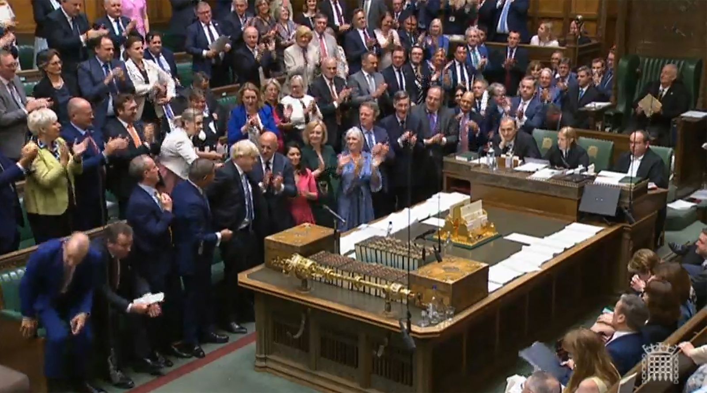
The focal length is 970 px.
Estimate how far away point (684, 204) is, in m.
8.117
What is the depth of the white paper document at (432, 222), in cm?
641.8
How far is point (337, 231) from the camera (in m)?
5.660
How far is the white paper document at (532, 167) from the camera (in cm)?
701.2
